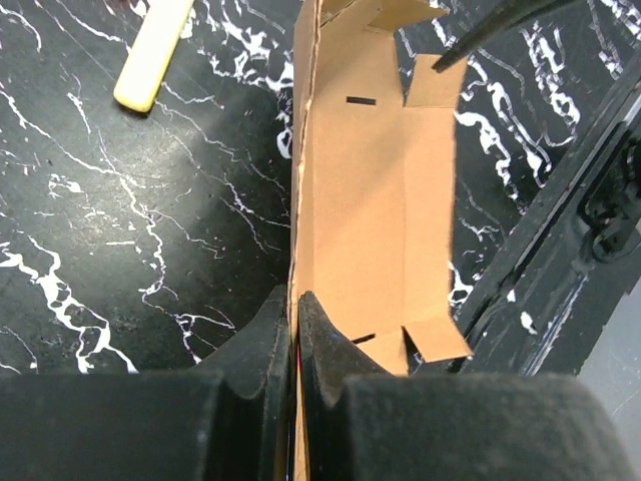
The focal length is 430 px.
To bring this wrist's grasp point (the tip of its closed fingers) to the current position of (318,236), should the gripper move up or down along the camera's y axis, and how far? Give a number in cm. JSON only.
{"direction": "up", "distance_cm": 2.1}

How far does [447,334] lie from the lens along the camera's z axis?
35.5cm

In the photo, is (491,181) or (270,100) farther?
(491,181)

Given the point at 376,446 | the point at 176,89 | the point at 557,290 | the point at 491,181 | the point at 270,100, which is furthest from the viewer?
the point at 557,290

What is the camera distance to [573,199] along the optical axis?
17.92 inches

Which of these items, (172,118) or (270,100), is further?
(270,100)

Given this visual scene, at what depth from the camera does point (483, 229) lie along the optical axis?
15.82 inches

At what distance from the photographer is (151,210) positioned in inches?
11.25

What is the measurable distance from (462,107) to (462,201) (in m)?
0.087

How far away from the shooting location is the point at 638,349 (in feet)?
1.574

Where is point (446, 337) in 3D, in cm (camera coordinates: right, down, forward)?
(10.1, 7.8, 35.3)

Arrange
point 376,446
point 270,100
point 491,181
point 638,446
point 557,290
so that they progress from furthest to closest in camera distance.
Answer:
point 638,446, point 557,290, point 491,181, point 270,100, point 376,446

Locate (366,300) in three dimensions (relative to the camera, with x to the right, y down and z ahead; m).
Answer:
(0.034, 0.045, 0.328)

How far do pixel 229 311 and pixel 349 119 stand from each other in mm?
157

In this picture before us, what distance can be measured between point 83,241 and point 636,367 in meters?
0.552

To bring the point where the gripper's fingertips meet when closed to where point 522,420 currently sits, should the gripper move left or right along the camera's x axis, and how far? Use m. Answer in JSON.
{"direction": "right", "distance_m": 0.024}

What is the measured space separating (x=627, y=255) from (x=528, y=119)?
19.1 cm

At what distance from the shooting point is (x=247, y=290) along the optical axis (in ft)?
1.016

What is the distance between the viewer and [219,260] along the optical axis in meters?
0.303

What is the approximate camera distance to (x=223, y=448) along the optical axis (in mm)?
40

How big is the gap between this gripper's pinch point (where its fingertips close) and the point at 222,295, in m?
0.165

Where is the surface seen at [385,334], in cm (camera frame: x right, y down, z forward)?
(5.0, 7.3, 34.0)

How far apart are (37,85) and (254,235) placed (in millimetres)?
168

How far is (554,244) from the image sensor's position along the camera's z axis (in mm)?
441

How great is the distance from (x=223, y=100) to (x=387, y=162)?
0.128 meters

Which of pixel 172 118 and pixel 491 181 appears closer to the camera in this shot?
pixel 172 118

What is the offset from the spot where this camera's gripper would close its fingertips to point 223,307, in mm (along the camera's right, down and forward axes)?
(-59, 28, 153)
